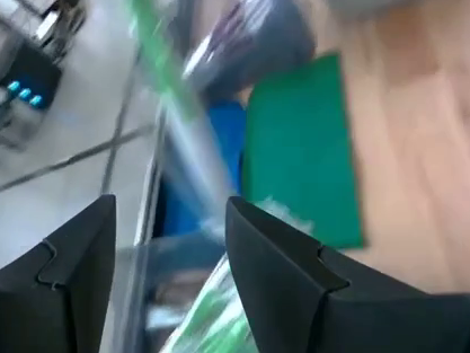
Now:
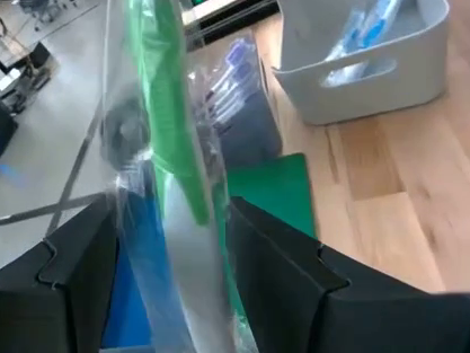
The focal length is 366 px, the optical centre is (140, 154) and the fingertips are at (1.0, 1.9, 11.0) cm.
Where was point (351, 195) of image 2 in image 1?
[385, 84]
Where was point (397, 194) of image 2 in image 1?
[433, 75]
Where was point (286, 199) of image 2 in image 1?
[319, 98]
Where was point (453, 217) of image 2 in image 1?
out of view
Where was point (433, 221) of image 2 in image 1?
out of view
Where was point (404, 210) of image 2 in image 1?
[439, 90]
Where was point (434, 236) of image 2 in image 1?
out of view
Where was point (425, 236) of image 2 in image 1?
[461, 111]
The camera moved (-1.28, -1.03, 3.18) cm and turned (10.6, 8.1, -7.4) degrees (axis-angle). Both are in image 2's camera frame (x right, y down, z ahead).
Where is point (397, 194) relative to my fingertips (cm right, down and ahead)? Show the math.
Match in image 1: (433, 75)
Lens distortion: small
Corrected for the turn = (433, 75) rotated by (-10.6, -8.1, 7.4) degrees = (356, 179)
Shift in x = 356 - 397 = -41 px
Pixels from centre = 356 - 140 = 216 px
Depth = (focal length * move right - pixels from centre * move ahead) / shift = (366 * (-1.28) - 216 * 3.18) / (-41) = (-468.48 - 686.88) / (-41) = -1155.36 / (-41) = 28.2 cm
Right of the camera: about 20.0 cm
Down from the camera: about 3.1 cm
Offset = (right, down, depth) - fingertips = (20.0, 3.1, 28.2) - (1.0, 1.9, 11.0) = (19.0, 1.2, 17.2) cm
Between the fingers? no
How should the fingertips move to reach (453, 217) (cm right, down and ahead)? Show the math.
Match in image 1: out of view, so can't triangulate
Depth by eye: about 25.5 cm
Right of the camera: about 22.2 cm
Down from the camera: about 4.4 cm
Offset = (right, down, depth) - fingertips = (22.2, 4.4, 25.5) - (1.0, 1.9, 11.0) = (21.2, 2.5, 14.5) cm
Between the fingers? no
